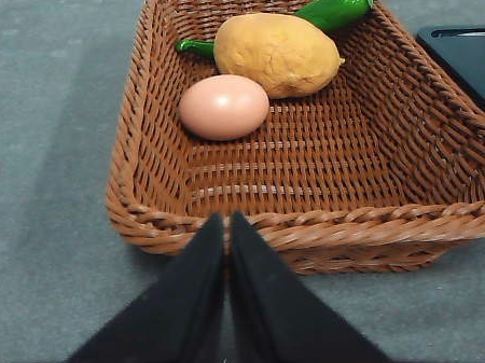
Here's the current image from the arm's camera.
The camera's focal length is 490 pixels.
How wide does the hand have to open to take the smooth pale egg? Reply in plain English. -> Probably around 6.1 cm.
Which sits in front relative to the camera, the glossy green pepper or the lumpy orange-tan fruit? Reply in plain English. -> The lumpy orange-tan fruit is in front.
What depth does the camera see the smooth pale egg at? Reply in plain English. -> Somewhere near 31.2 cm.
